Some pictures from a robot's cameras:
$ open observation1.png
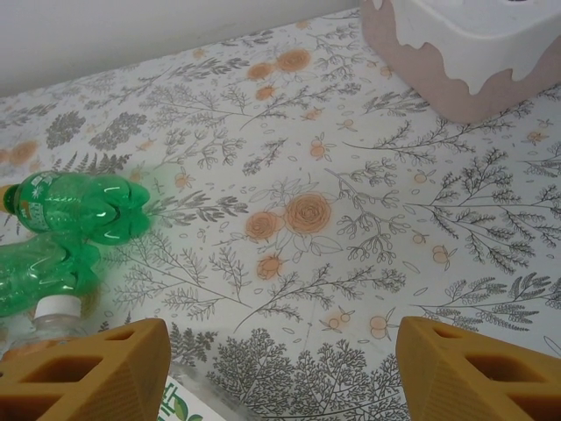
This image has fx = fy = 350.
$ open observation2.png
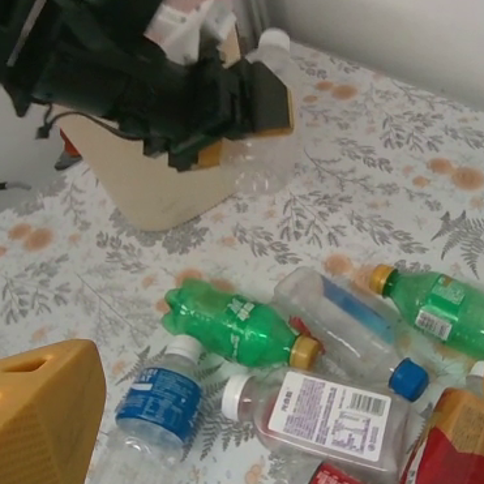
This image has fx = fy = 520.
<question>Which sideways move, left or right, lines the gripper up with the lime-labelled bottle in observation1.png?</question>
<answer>Left.</answer>
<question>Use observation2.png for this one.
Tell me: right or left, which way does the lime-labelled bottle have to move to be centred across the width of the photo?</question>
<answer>Left.</answer>
